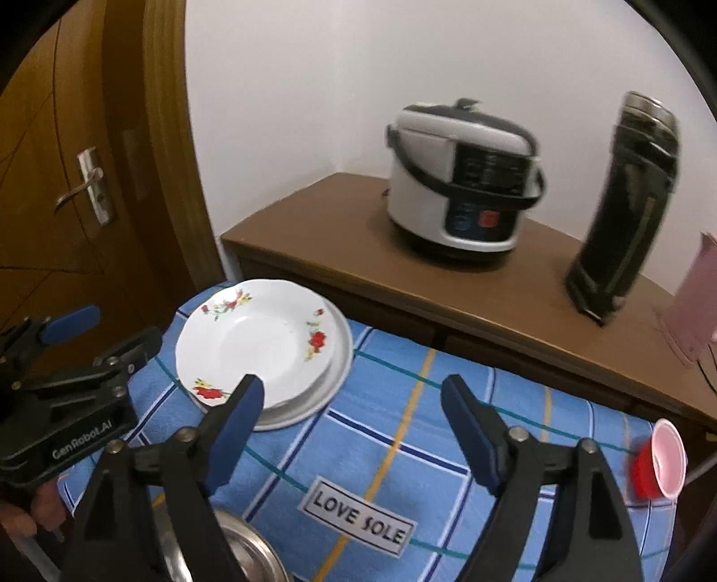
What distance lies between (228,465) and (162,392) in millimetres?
257

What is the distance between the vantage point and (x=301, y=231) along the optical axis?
420 millimetres

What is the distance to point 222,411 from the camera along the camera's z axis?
8.3 centimetres

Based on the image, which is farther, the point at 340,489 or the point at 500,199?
the point at 500,199

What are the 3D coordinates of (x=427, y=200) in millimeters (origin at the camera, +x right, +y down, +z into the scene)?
(93, -128, 304)

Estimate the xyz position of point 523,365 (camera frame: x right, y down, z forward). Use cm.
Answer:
(21.4, 7.2, 28.7)

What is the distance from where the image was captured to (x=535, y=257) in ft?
1.280

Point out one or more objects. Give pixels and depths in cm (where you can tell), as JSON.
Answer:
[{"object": "brown cabinet", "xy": [314, 251], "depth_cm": 37.8}, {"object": "red cup", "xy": [659, 466]}, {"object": "blue checked tablecloth", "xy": [516, 403], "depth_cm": 25.2}, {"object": "steel bowl", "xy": [242, 551]}, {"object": "white rice cooker", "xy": [462, 188], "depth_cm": 26.8}, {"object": "black thermos", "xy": [628, 211]}]

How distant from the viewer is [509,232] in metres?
0.307

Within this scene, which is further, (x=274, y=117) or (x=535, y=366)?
(x=274, y=117)

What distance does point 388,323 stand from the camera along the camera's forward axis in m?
0.358

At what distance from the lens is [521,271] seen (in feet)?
1.176

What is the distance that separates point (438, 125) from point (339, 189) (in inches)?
13.86

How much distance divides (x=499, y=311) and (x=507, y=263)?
0.121 m

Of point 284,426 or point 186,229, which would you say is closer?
point 284,426

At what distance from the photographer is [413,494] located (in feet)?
0.638

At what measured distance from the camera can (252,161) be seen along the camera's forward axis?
41.2 centimetres

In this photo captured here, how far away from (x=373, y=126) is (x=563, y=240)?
1.682ft
